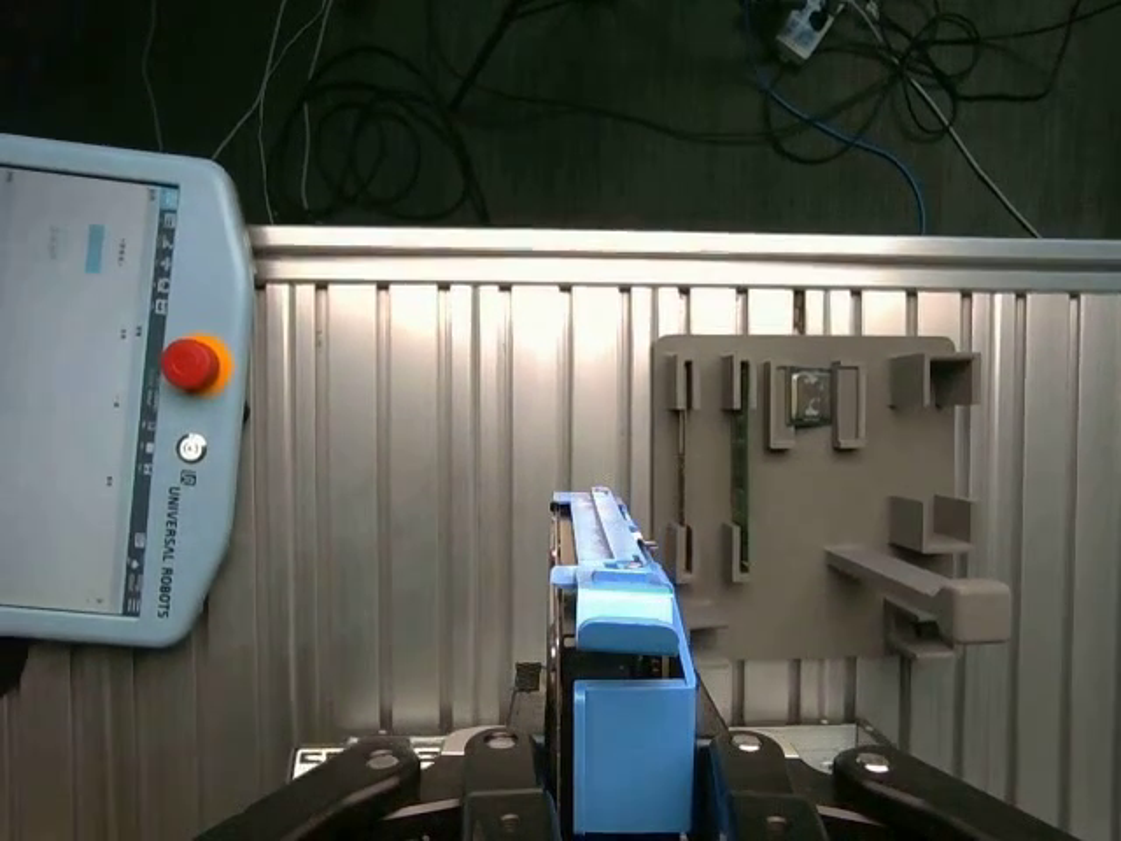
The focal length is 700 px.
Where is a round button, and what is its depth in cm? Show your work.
Pixel: (188, 363)
Endpoints: (179, 387), (201, 342)
Size in pixels = √((201 − 179)² + (387 − 342)²) = 50 px
Physical size ≈ 2.9 cm
Distance from the camera = focal length × physical size / size in pixels = 700 × 2.9 / 50 = 40.6 cm
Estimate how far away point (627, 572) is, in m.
0.13
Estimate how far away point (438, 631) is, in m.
0.46
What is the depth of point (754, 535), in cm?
45.7
